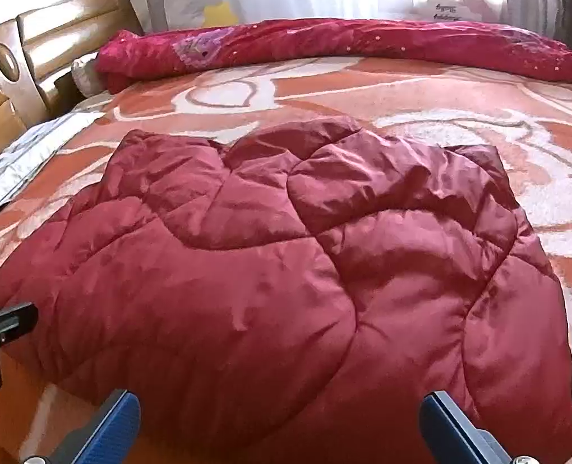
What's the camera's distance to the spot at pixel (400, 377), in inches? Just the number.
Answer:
5.6
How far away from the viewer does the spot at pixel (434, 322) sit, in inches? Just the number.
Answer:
6.4
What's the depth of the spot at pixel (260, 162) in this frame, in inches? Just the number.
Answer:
11.8
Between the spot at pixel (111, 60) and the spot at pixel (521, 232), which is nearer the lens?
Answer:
spot at pixel (521, 232)
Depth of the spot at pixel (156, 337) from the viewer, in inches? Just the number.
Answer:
6.8
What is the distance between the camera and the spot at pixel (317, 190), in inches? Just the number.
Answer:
9.9
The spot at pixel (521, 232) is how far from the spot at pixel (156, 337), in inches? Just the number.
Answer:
10.5
